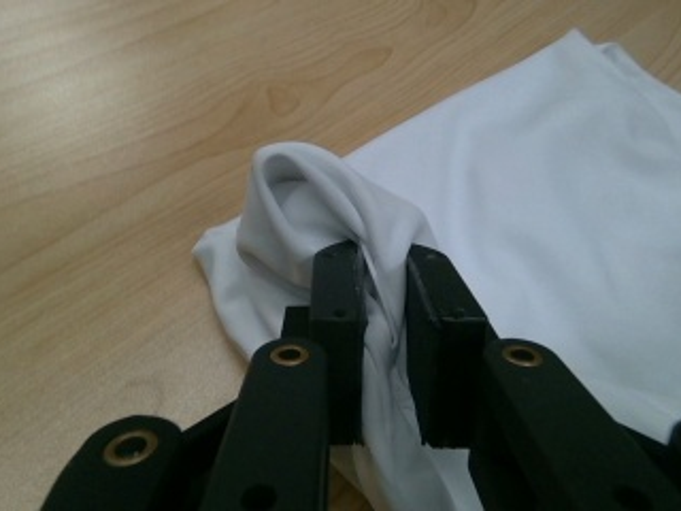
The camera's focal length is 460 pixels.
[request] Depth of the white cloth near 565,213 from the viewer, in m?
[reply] 0.156 m.
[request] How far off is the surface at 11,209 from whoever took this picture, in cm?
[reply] I'd estimate 12.8 cm.
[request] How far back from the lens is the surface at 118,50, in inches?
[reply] Close to 6.6 in.
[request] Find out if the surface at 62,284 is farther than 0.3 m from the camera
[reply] No.
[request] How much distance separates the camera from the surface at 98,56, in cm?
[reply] Close to 16.4 cm.
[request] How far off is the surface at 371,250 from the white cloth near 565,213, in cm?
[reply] It's about 9.1 cm.
